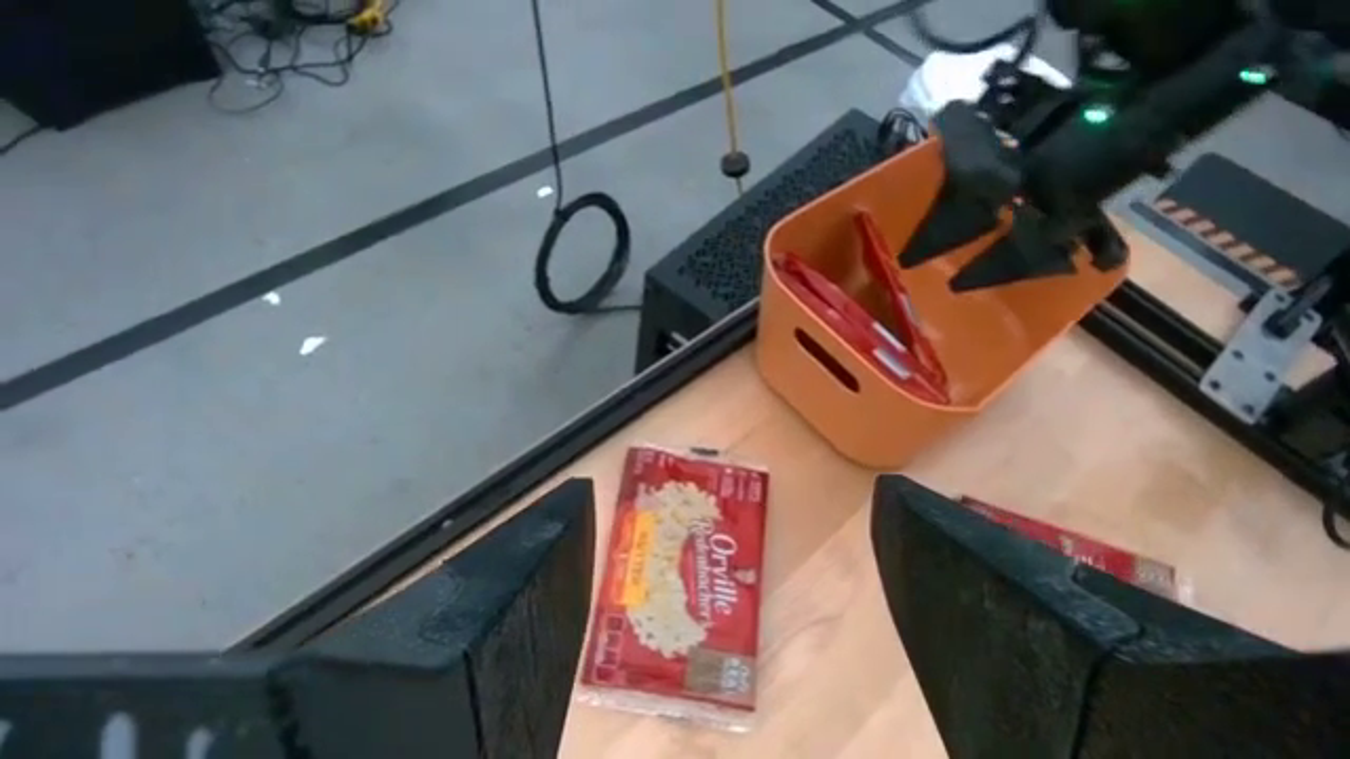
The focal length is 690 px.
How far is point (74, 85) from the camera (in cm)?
174.5
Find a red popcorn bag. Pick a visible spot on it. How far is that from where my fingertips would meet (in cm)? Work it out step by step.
Where the fingertips would meet: pixel (743, 505), depth ≈ 11.0 cm
Red popcorn bag: pixel (671, 646), depth ≈ 41.6 cm
Ahead = object depth − fingertip depth = 41.6 − 11.0 = 30.6 cm
Right of the fingertips ≈ -1.5 cm
Down from the fingertips ≈ 14.0 cm
Total distance = √(ahead² + right² + down²) = √(30.6² + (-1.5)² + 14.0²) = 33.7 cm
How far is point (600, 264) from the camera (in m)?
1.671
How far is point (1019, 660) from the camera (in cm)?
6.9
